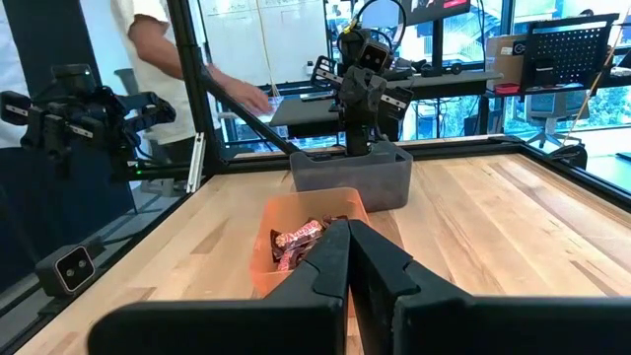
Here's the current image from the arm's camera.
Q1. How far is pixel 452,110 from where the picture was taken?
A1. Roughly 2.90 meters.

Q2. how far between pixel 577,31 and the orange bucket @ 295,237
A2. Looks like 2.47 meters.

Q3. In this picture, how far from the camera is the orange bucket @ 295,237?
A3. Estimated at 0.41 meters.

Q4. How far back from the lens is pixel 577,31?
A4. Around 1.97 meters.

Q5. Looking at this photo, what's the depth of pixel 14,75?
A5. That's 1.72 meters.

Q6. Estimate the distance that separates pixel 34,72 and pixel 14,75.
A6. Looks like 0.11 meters.

